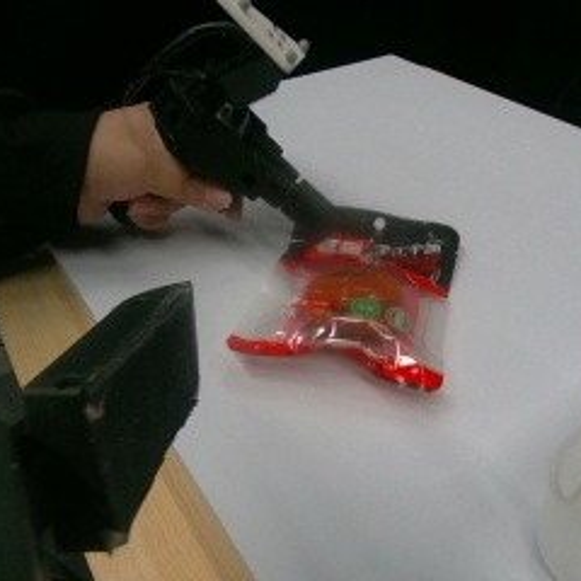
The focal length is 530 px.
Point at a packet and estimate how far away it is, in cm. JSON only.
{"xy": [354, 296], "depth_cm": 31.2}
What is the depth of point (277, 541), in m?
0.224
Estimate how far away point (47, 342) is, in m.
0.329
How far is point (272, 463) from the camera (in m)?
0.251
